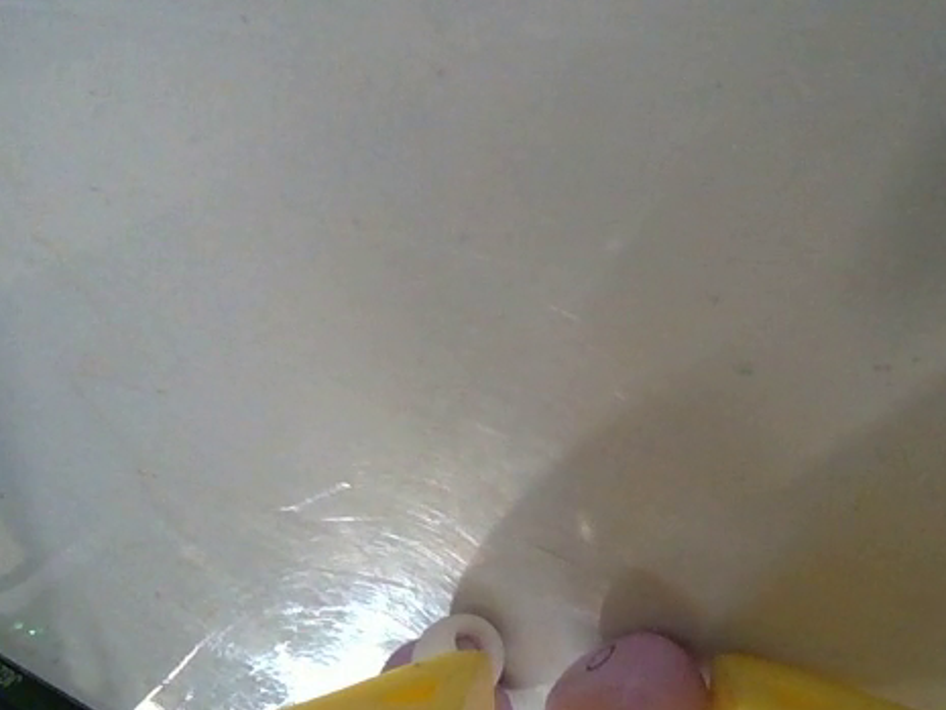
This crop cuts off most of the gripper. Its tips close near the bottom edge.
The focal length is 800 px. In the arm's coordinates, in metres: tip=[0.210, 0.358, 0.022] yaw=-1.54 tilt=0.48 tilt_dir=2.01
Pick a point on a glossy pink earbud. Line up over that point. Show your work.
Glossy pink earbud: pixel (627, 702)
Going straight down, the gripper lands at: (601, 691)
Error right in the image ≈ 0.005 m
Error up in the image ≈ 0.006 m
Image right, in the arm's axes = (cos(yaw), sin(yaw)) = (cos(-1.54), sin(-1.54)) = (0.031, -1.000)
Image up, in the arm's axes = (-sin(yaw), cos(yaw)) = (1.000, 0.031)
Move = error right × image right + error up × image up = 0.005 × (0.031, -1.000) + 0.006 × (1.000, 0.031) = (0.006, -0.005) m
Goal = tip + move = (0.210, 0.358) + (0.006, -0.005) = (0.216, 0.353) m
Length of the move = √(0.006² + (-0.005)²) = 0.008 m
Lined up before the move (within 0.02 m)? 0.008 < 0.02, so yes
